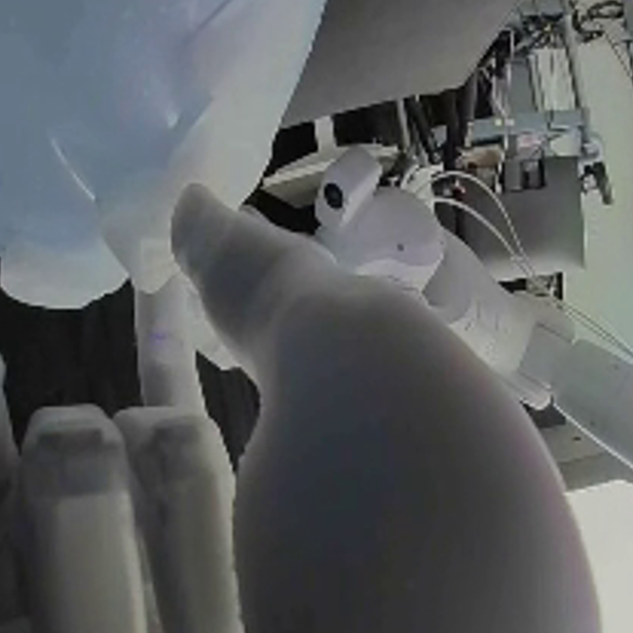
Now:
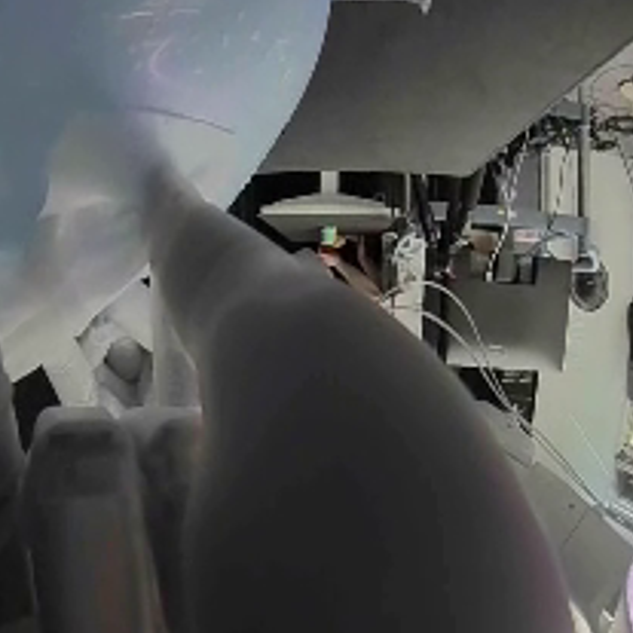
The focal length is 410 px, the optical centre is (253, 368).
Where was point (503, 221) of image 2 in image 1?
[502, 131]
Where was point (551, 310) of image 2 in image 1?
[565, 210]
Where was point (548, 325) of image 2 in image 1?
[565, 226]
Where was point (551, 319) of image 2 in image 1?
[567, 219]
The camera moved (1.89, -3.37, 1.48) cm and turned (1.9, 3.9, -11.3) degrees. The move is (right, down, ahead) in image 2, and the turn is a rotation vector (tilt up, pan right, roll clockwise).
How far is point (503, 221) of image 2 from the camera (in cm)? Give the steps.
Same point in image 1: (502, 131)
Lens distortion: too large to triangulate
Estimated depth: about 115.0 cm
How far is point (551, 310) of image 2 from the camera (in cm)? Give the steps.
Same point in image 1: (565, 210)
Lens distortion: too large to triangulate
Estimated depth: about 121.3 cm
